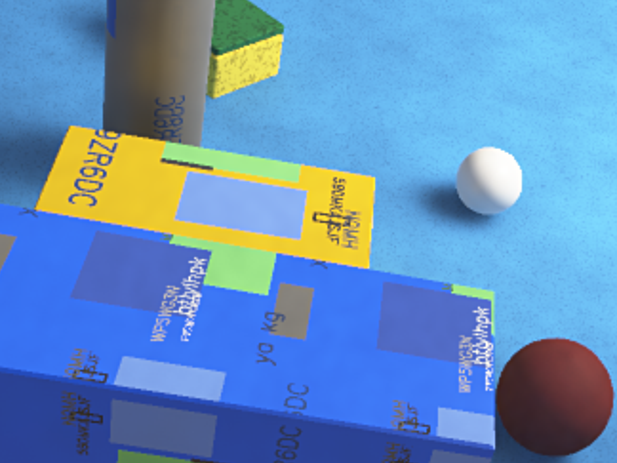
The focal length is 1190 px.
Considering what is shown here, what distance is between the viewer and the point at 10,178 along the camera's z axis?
675 millimetres

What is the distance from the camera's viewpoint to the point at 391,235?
2.238 ft

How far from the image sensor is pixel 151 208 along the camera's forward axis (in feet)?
1.898

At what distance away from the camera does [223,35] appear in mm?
745

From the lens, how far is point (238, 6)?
77.3 centimetres

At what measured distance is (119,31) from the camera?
0.615 metres

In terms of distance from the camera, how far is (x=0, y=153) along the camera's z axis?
2.263ft

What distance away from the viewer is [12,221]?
0.325 metres

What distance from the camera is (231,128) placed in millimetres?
738
